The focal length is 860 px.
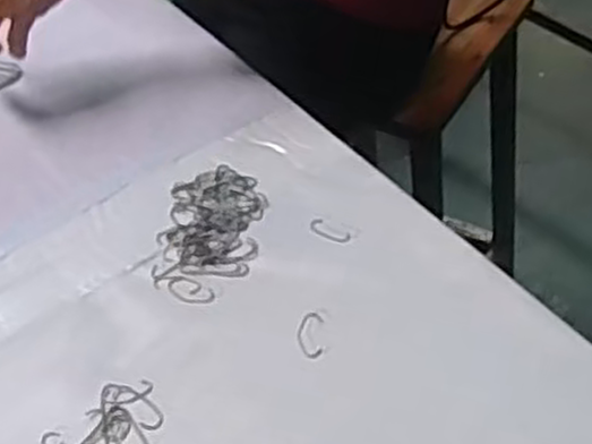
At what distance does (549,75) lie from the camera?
6.432ft

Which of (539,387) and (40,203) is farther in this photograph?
(40,203)

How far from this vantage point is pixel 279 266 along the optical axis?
0.656m

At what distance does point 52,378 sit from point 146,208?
0.160 metres

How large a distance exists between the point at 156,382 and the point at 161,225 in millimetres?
143

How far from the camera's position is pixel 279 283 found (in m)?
0.645

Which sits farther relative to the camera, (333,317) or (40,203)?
(40,203)

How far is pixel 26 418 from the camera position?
23.34 inches

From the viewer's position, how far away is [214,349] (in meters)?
0.613

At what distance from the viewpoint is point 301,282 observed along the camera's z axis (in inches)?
25.29

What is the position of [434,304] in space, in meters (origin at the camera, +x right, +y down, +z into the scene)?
(0.099, 0.059, 0.610)

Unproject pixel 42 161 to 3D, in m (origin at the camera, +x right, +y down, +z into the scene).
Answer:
(-0.212, -0.050, 0.767)

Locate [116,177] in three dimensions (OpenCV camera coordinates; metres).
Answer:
(-0.146, -0.036, 0.738)

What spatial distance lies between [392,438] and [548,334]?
132mm

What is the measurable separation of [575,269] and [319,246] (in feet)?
3.403

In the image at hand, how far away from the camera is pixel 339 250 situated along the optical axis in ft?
2.164

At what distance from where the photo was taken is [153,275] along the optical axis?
2.169ft

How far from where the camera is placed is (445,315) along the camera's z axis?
60.2 cm

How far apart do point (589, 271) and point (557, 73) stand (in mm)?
603

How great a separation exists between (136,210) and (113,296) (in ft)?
0.277

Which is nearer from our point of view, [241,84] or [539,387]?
[539,387]

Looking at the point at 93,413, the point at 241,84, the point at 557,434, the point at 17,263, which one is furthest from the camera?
the point at 241,84

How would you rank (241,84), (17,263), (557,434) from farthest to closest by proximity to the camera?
(241,84) → (17,263) → (557,434)
